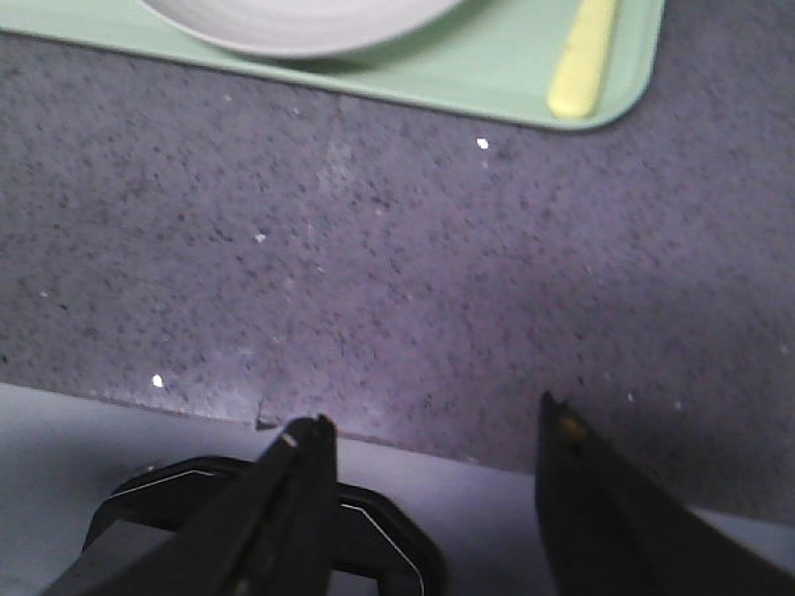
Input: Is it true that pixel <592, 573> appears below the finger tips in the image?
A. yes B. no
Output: A
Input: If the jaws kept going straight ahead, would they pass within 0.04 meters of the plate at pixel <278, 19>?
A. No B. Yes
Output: A
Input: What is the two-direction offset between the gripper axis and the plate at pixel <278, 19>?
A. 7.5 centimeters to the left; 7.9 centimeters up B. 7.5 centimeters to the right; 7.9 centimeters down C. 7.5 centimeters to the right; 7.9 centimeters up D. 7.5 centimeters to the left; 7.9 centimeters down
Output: A
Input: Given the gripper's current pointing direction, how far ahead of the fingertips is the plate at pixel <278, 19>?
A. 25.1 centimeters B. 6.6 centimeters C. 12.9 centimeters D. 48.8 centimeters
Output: A
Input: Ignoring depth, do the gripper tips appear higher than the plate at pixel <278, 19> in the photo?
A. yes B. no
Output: B
